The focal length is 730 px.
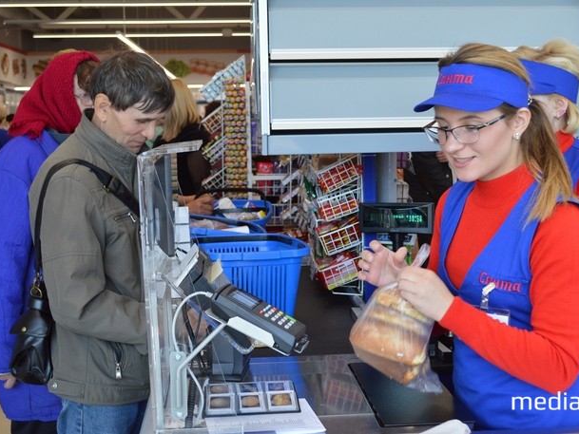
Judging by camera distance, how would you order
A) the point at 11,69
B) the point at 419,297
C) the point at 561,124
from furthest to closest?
the point at 11,69 → the point at 561,124 → the point at 419,297

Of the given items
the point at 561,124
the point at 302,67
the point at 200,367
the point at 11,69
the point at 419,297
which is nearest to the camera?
the point at 419,297

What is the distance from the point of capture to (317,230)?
301 cm

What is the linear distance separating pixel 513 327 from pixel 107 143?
3.74ft

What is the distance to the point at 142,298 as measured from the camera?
196 cm

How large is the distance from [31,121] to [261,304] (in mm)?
1257

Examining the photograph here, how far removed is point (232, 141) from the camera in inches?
245

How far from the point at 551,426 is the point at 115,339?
1029mm

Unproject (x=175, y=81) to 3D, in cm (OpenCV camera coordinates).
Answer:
(-73, -88, 473)

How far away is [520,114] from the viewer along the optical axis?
148cm

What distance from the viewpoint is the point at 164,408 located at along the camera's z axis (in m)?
1.40

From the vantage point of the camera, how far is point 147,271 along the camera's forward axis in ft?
4.37

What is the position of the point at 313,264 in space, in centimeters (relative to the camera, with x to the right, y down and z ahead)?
(11, 21, 328)

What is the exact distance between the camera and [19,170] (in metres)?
2.22

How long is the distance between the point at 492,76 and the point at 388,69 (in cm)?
110

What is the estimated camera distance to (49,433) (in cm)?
237

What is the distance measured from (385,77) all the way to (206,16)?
18803 mm

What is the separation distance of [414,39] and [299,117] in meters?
0.48

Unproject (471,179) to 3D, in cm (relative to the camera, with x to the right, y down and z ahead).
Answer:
(38, -8, 150)

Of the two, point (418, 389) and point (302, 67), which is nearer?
point (418, 389)

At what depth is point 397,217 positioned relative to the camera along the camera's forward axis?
2.22 metres

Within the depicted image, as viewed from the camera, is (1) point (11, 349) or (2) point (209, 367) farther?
(1) point (11, 349)
